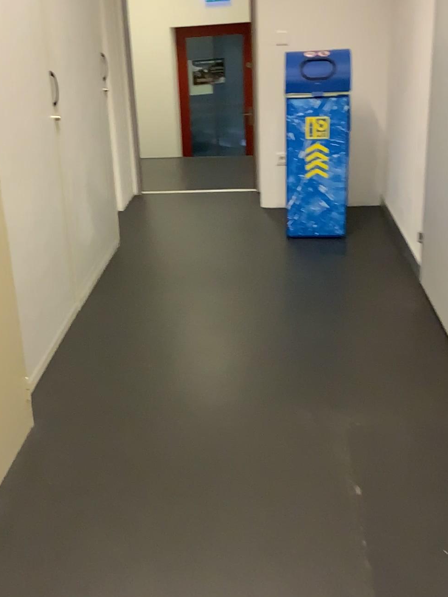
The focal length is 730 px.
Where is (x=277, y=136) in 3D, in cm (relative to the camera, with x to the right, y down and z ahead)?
(35, -107, 475)

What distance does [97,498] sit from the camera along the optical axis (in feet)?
7.45

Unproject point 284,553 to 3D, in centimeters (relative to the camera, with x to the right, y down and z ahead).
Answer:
(16, 69, 205)

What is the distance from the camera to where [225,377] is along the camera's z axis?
294 cm

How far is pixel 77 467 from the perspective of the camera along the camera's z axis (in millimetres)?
2413

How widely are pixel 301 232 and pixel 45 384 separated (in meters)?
2.07

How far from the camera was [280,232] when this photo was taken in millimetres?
4613

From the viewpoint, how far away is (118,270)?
4068 mm

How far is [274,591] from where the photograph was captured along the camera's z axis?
193 centimetres

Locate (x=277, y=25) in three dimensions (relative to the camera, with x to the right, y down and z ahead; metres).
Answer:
(0.35, -1.77, 4.63)

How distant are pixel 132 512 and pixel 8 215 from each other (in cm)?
104

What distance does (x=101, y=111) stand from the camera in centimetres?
417

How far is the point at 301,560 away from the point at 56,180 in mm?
1882

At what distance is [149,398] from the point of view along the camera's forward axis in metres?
2.80

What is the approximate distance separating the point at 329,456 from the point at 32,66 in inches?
71.6

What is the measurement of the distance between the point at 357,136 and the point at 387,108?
283mm

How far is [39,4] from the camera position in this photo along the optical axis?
2.83 metres

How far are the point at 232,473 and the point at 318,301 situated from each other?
1427 millimetres
